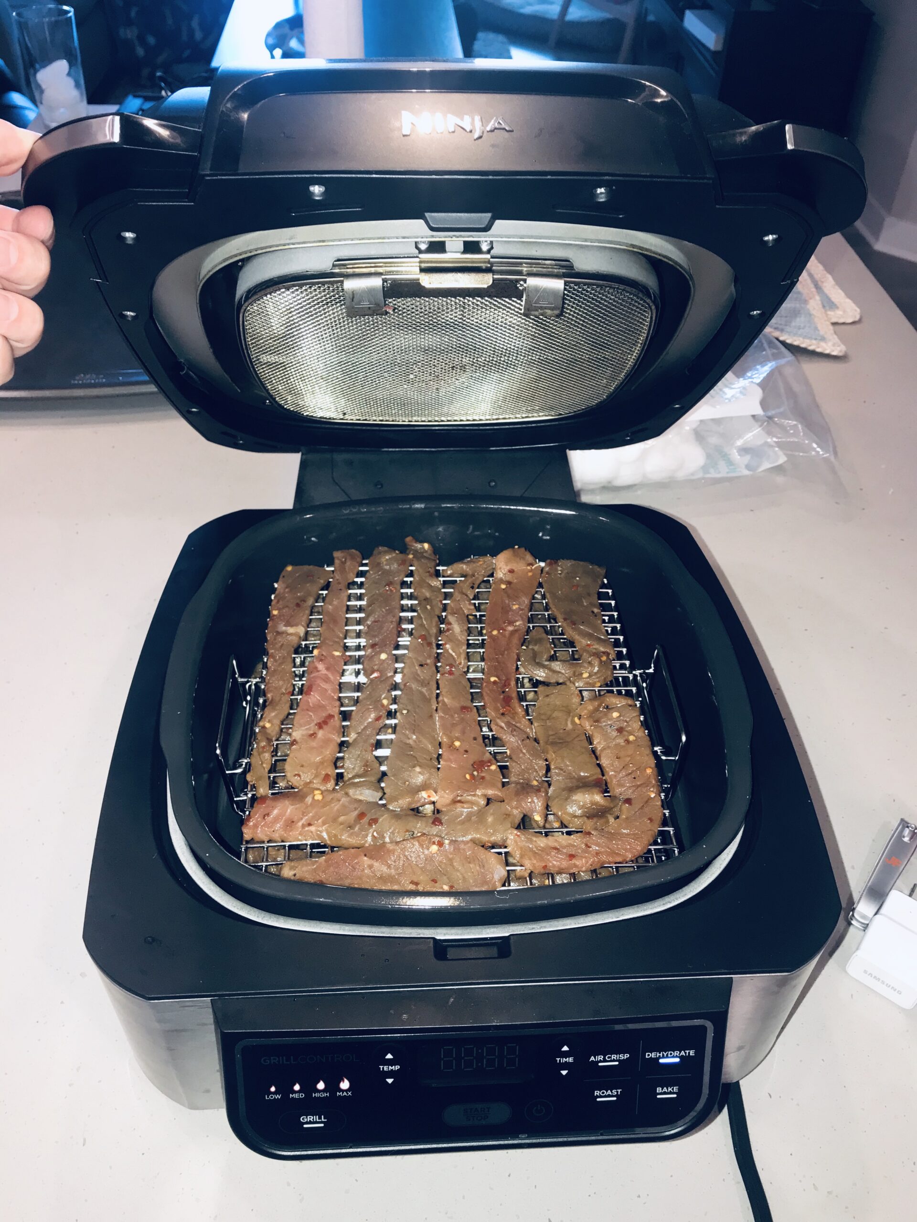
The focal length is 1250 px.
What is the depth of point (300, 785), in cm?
60.9
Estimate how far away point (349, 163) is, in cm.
48.7
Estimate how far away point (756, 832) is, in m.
0.557
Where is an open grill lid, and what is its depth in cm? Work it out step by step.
Position in the image: (439, 251)
Endpoints: (66, 245), (861, 208)
Span in the image = √((861 − 66)² + (245 − 208)²) = 796 px
Physical span ≈ 33.6 cm
Depth = focal length × physical span ÷ span in the image = 1250 × 33.6 ÷ 796 = 52.8 cm
